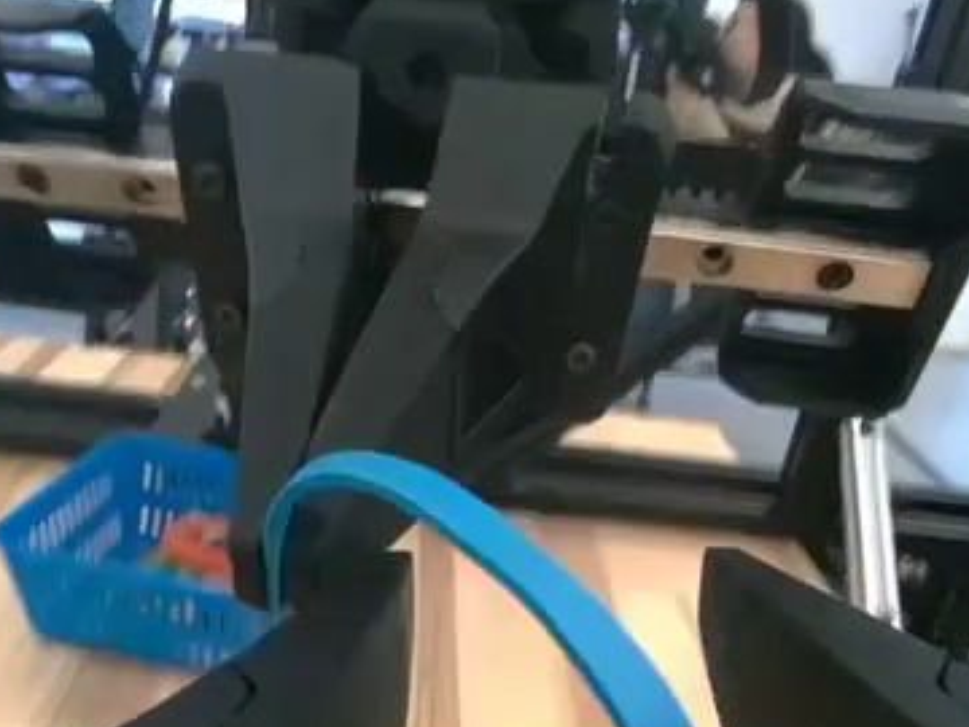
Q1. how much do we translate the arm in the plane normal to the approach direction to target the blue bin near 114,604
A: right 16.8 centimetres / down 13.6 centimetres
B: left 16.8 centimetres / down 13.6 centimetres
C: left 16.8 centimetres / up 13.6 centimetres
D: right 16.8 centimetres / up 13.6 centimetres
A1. B: left 16.8 centimetres / down 13.6 centimetres

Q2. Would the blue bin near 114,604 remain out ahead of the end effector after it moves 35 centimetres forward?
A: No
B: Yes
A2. A: No

